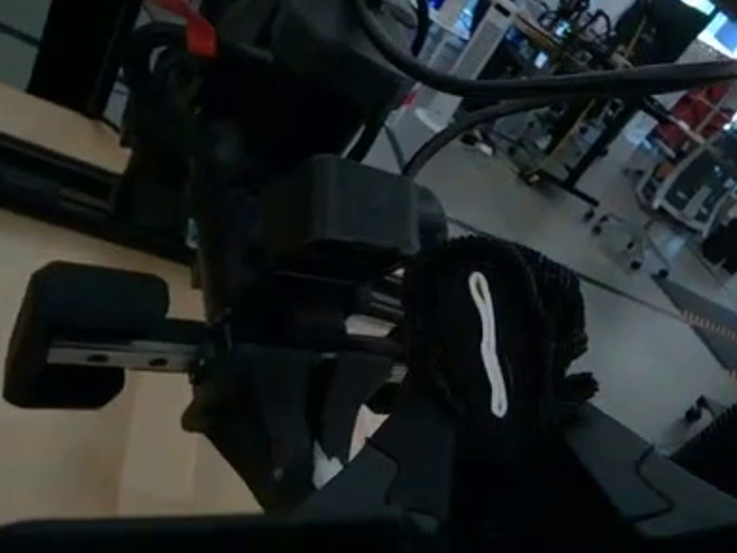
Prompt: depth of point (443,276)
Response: Maybe 10.0 centimetres.

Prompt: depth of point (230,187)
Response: Maybe 27.4 centimetres.

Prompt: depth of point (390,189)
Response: Maybe 22.9 centimetres.

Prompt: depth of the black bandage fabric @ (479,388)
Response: Maybe 8.9 centimetres.

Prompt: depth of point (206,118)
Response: Maybe 29.7 centimetres.

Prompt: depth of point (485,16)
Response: Maybe 406.4 centimetres.

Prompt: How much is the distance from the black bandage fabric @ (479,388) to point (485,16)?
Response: Around 440.8 centimetres, point to point.

